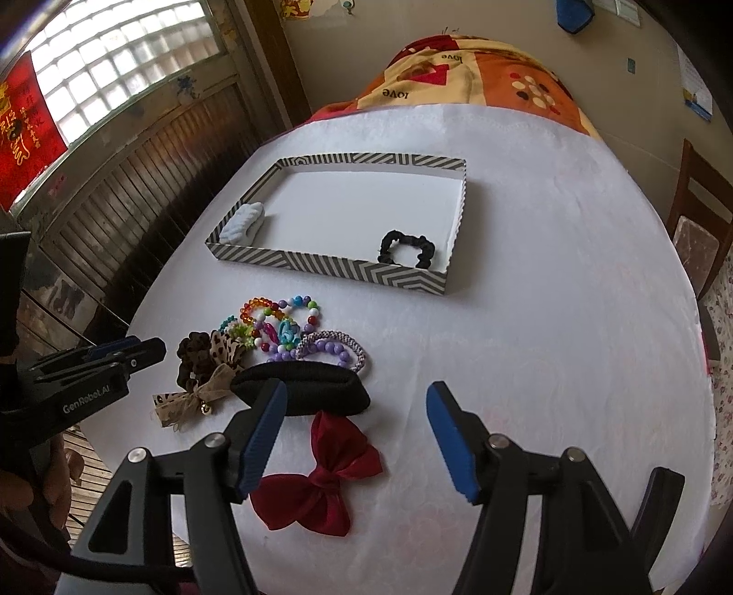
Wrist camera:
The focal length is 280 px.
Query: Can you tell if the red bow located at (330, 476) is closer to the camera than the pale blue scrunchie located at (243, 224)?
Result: Yep
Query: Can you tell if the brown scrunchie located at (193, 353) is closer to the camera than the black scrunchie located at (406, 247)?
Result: Yep
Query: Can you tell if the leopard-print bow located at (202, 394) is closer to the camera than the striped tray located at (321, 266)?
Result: Yep
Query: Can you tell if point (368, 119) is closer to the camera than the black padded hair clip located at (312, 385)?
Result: Nope
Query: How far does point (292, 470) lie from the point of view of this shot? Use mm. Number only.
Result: 211
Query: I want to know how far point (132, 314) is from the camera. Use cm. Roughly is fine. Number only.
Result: 45
